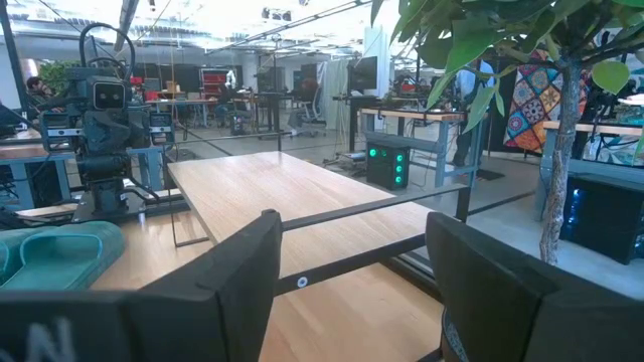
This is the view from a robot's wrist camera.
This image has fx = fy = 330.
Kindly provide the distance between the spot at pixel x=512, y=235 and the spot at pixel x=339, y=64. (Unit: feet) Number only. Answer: 10.7
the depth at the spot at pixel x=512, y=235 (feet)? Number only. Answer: 8.6
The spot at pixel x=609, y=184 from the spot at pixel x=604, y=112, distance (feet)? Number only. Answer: 2.5
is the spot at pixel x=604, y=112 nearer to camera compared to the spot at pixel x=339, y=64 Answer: Yes.
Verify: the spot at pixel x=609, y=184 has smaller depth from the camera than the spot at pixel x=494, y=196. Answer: Yes.
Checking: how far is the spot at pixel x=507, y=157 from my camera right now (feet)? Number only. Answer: 17.1
